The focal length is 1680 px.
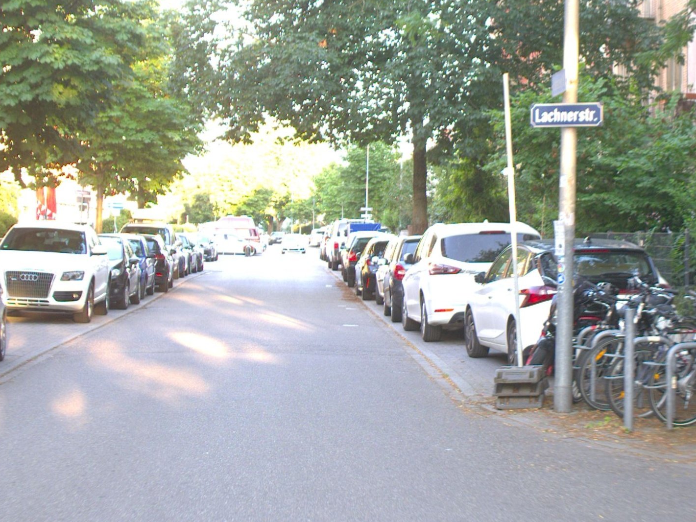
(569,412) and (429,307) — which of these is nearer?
(569,412)

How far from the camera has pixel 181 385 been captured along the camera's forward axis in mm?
16667

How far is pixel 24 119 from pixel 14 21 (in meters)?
2.26

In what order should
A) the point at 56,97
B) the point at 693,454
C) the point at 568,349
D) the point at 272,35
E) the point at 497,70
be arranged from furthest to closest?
1. the point at 272,35
2. the point at 497,70
3. the point at 56,97
4. the point at 568,349
5. the point at 693,454

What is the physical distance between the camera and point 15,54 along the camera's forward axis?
3068 cm

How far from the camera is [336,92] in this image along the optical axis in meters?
38.7

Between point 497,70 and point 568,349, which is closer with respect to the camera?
point 568,349

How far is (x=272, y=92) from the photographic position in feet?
130

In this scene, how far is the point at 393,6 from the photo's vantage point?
4093 centimetres

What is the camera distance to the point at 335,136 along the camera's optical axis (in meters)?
45.5

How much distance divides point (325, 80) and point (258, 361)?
2069cm

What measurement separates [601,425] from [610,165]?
19.4m

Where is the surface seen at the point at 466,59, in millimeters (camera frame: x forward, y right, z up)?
(38265, 2703, 4552)

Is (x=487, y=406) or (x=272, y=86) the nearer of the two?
(x=487, y=406)

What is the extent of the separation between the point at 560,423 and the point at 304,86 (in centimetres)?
2529

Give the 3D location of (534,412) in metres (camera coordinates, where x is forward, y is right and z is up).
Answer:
(14.84, 1.65, -1.33)

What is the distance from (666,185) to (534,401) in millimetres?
16939

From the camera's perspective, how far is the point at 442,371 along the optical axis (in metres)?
18.9

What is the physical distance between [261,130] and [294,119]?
2.70 feet

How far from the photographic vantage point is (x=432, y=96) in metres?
39.2

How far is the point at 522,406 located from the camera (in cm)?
1493

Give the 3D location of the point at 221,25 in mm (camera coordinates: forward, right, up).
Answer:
(39906, -3007, 5555)

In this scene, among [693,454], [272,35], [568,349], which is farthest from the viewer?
[272,35]
